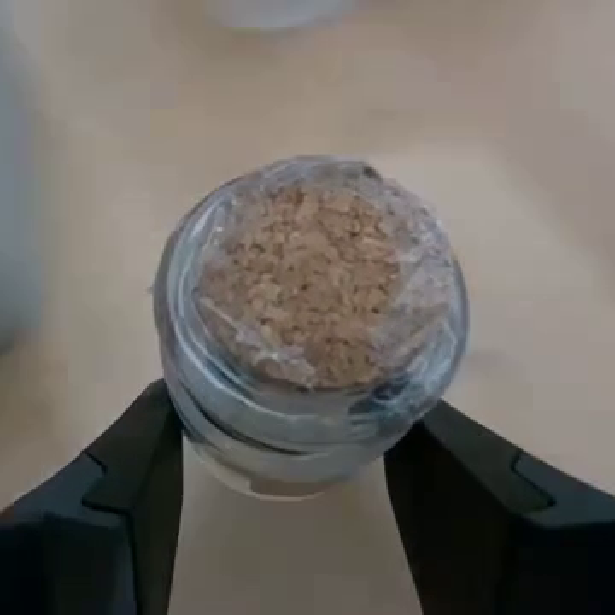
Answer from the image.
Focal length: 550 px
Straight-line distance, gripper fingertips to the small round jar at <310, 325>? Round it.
Roughly 2 inches.
